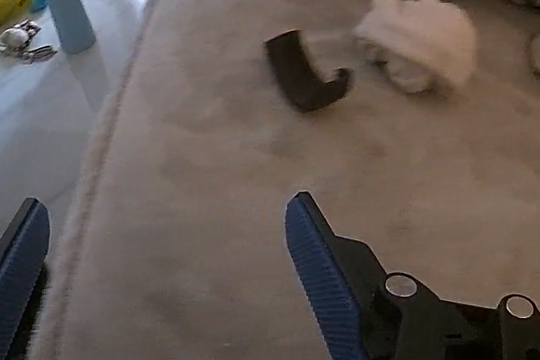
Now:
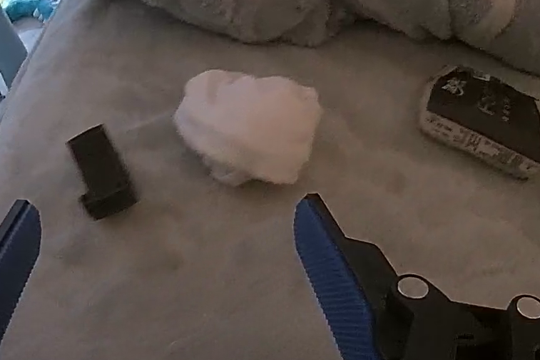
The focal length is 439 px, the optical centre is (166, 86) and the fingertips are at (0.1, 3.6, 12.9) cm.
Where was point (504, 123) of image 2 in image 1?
out of view
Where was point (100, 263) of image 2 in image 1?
[311, 153]
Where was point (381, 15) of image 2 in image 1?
out of view
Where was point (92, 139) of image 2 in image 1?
[287, 43]
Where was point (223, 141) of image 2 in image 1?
[423, 44]
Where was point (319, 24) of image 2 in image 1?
out of view
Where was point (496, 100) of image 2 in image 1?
out of view
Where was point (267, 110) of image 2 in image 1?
[451, 24]
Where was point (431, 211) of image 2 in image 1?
out of view
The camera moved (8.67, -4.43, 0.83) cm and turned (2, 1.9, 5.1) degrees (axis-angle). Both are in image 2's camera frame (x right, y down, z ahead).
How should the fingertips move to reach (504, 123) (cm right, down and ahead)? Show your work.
Match in image 1: out of view, so can't triangulate
Depth ≈ 16.8 cm
Right of the camera ≈ 16.6 cm
Down from the camera ≈ 1.8 cm
Offset = (right, down, depth) - fingertips = (16.6, 1.8, 16.8) - (0.1, 3.6, 12.9) = (16.5, -1.8, 3.9) cm
Would closing now pinch that exact spot? no
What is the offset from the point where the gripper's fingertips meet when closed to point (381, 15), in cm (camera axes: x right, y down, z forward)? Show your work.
Match in image 1: out of view, so can't triangulate
Depth ≈ 23.7 cm
Right of the camera ≈ 12.8 cm
Down from the camera ≈ -4.2 cm
Offset = (right, down, depth) - fingertips = (12.8, -4.2, 23.7) - (0.1, 3.6, 12.9) = (12.7, -7.8, 10.8) cm
Would closing now pinch that exact spot? no
